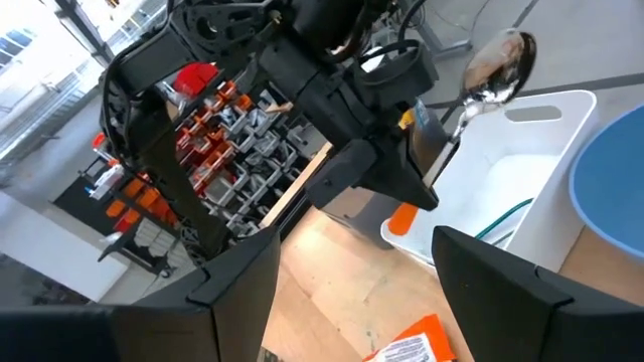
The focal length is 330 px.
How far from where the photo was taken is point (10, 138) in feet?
12.14

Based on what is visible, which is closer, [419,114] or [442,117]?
[419,114]

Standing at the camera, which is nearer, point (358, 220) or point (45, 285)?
point (358, 220)

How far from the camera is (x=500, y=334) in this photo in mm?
71

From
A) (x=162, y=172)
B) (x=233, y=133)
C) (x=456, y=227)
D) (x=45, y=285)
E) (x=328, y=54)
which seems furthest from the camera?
(x=45, y=285)

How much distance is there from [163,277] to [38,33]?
284.7 cm

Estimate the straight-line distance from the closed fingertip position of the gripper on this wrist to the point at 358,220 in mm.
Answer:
295

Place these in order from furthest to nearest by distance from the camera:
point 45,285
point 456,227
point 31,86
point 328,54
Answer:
point 45,285
point 31,86
point 456,227
point 328,54

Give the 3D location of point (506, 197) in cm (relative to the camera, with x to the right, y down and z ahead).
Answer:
(20.1, 1.6, 35.5)

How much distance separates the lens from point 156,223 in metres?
2.47

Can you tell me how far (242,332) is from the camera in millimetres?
72

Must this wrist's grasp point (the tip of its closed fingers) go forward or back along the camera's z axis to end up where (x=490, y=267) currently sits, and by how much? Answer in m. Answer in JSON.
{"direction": "back", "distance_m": 0.035}

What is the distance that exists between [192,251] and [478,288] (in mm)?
618

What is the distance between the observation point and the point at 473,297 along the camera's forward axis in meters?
0.08

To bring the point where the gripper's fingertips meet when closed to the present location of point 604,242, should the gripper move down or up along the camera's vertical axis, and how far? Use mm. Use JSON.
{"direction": "down", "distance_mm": 30}

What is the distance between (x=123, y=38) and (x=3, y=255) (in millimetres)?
3032

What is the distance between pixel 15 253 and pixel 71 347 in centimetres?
548.1

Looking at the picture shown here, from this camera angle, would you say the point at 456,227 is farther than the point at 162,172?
No

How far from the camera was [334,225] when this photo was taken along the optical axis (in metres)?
0.58

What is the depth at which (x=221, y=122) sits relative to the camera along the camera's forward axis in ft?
7.04

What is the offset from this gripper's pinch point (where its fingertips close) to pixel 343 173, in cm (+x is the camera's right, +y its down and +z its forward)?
(0.3, -2.5, 11.0)

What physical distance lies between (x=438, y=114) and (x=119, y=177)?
7.596ft

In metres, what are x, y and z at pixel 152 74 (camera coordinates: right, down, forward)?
(-0.175, -0.111, 0.330)

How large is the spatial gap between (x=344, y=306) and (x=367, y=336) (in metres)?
0.07

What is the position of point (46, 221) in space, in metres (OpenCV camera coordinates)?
(-3.469, 0.485, 4.033)

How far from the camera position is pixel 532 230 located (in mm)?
244

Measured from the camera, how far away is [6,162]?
3800 millimetres
